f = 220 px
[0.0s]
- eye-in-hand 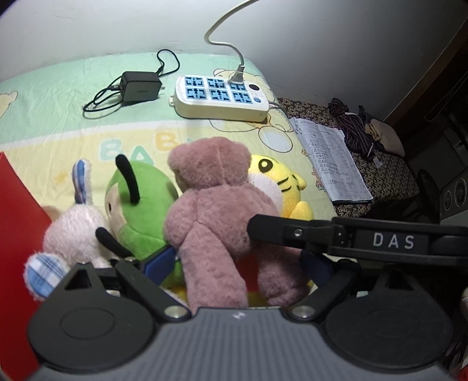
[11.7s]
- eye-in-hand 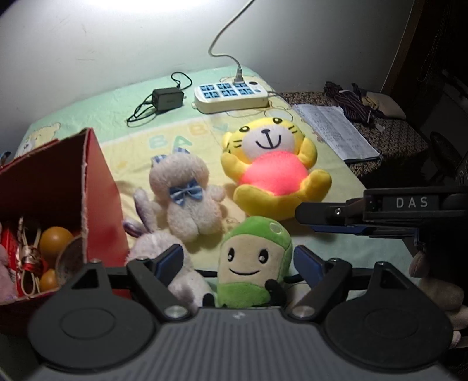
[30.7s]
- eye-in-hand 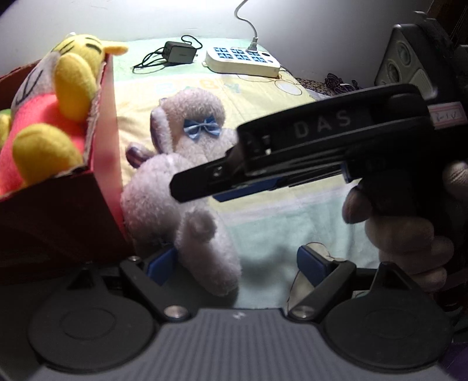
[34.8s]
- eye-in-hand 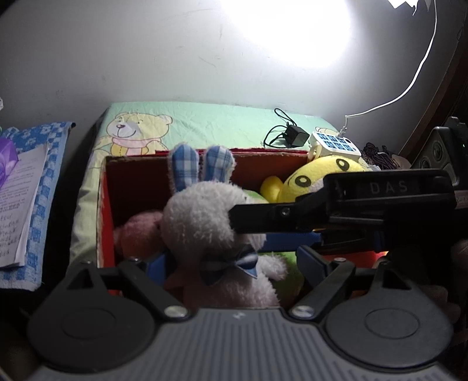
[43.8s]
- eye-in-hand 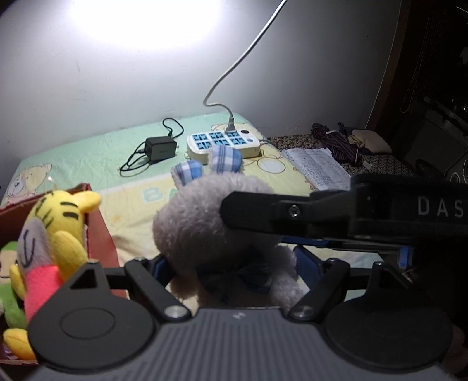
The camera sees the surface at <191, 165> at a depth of 18.0 cm.
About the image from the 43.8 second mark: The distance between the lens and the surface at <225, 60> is 57.4 cm.
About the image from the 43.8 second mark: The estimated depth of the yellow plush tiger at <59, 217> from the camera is 13.5 cm.
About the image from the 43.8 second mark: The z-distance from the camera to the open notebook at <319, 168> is 70.7 cm.
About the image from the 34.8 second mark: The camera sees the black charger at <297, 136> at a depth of 51.0 cm.
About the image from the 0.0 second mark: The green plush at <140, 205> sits 15.7 cm from the camera.
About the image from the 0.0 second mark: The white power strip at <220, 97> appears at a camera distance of 33.5 cm.
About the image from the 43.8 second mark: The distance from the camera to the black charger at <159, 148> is 43.7 cm.
